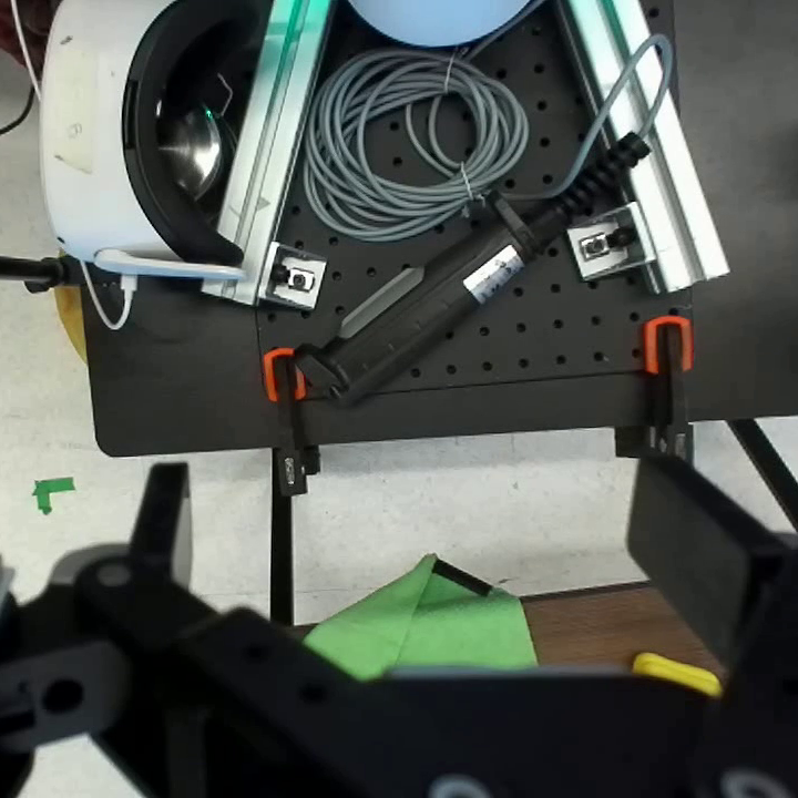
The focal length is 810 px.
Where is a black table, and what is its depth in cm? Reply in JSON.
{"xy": [188, 399], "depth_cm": 65.5}
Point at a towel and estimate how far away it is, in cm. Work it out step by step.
Position in the image: (453, 625)
Endpoints: (320, 622), (524, 608)
Span in pixels = sqrt((524 - 320)^2 + (622 - 608)^2) = 204 px
Actual span ≈ 16.0 cm
Distance from the camera = focal length * actual span / span in pixels = 810 * 16.0 / 204 = 63.5 cm
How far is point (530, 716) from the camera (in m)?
0.09
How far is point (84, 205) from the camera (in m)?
0.55
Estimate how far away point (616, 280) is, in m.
0.60
